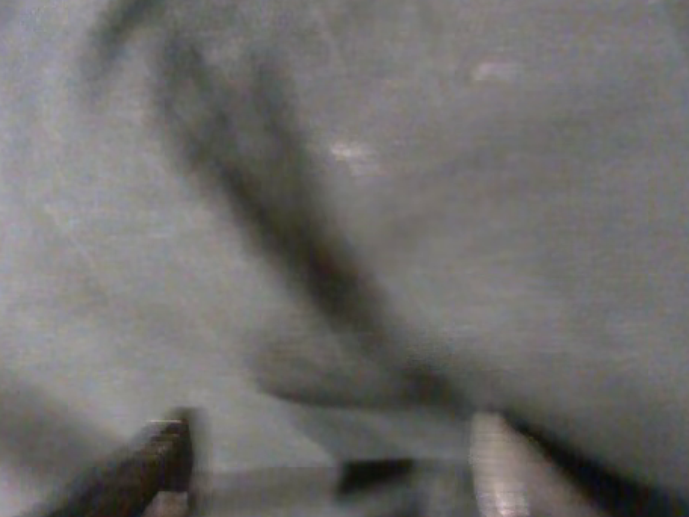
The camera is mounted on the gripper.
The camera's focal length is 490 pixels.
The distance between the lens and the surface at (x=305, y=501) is 5 inches.
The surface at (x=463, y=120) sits 3 inches from the camera.
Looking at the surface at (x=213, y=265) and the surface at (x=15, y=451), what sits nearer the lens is the surface at (x=213, y=265).
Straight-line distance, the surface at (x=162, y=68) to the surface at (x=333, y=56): 2 inches.
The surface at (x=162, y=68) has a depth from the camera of 5 inches.
